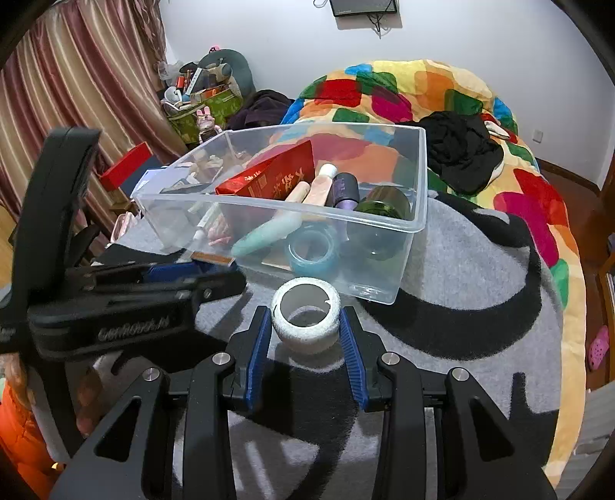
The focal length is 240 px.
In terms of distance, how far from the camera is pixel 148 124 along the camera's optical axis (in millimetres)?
1332

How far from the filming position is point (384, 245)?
0.112 m

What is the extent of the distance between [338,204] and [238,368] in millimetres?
160

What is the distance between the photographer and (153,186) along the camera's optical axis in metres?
0.211

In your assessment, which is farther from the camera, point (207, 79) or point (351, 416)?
point (207, 79)

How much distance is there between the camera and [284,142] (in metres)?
0.263

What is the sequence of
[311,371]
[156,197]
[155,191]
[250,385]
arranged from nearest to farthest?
[250,385]
[311,371]
[156,197]
[155,191]

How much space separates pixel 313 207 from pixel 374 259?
0.043 meters

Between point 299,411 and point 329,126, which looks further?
point 329,126

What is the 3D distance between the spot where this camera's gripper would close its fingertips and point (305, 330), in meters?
0.018

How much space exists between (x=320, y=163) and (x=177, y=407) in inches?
10.44

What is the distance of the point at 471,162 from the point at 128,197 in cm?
130.3

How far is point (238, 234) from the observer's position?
163 millimetres

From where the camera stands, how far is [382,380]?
0.229ft

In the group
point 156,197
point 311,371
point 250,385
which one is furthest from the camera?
point 156,197

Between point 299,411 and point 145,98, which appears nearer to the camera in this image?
point 299,411

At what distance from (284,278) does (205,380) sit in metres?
0.119

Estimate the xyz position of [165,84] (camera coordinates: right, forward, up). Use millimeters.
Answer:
(-1196, 1408, 1486)

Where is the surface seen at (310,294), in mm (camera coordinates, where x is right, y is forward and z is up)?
(4, 132, -22)

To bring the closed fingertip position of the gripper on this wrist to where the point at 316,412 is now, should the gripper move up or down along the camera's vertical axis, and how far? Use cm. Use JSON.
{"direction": "down", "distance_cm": 5.0}

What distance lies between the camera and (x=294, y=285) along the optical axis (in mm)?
129

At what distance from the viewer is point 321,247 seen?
0.135m

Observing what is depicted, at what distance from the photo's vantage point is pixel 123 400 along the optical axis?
0.160 feet

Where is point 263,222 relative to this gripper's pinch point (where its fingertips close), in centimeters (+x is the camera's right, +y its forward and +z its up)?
(-2.5, 1.1, 5.6)

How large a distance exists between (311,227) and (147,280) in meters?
0.131

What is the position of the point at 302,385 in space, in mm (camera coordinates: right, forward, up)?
(0, 123, -75)

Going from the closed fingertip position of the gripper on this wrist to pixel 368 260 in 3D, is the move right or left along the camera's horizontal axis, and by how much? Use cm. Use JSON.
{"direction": "right", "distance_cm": 3.5}
